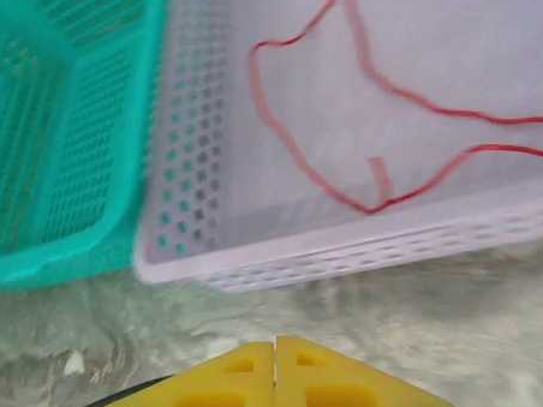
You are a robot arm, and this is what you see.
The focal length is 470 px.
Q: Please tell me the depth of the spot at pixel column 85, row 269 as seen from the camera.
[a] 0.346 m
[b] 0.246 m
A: [a] 0.346 m
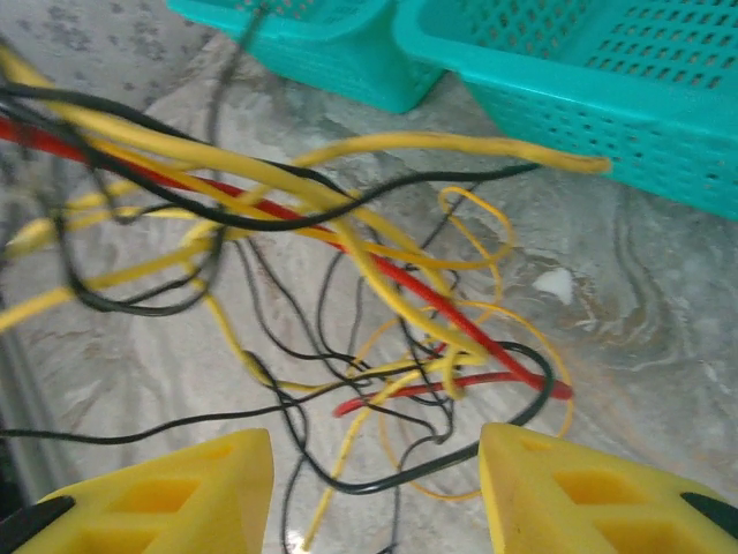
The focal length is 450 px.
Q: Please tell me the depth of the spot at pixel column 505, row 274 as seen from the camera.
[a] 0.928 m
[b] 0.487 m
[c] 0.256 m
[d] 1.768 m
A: [c] 0.256 m
